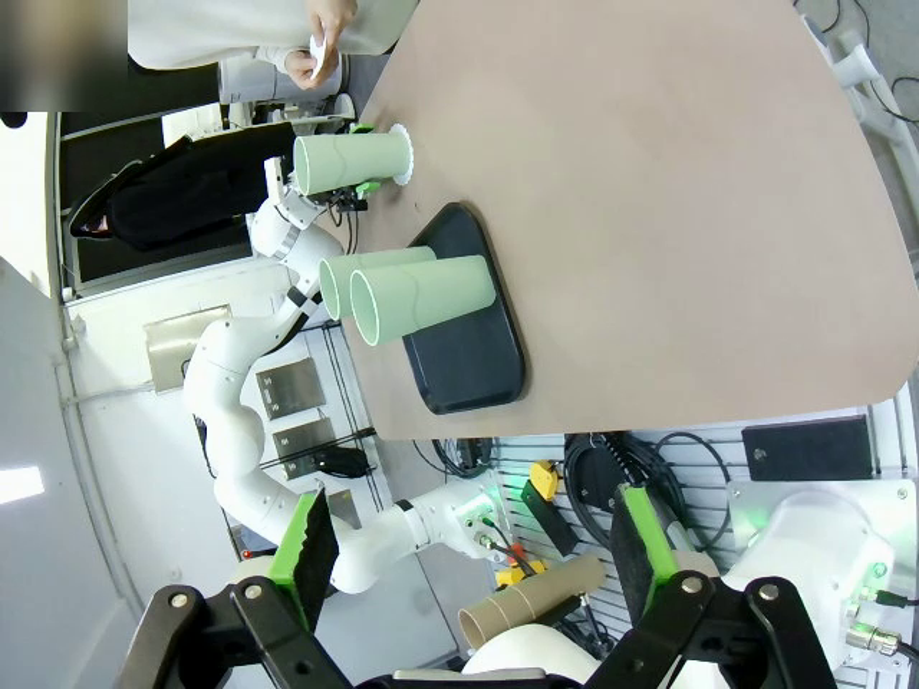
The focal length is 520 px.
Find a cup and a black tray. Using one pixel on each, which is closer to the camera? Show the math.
Cup: at (397, 300), depth ≈ 54.6 cm
Black tray: at (467, 359), depth ≈ 73.2 cm
Depths: 54.6 < 73.2
Answer: cup
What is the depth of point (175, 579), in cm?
360.4
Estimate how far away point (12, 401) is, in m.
2.314
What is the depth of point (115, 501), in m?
3.507
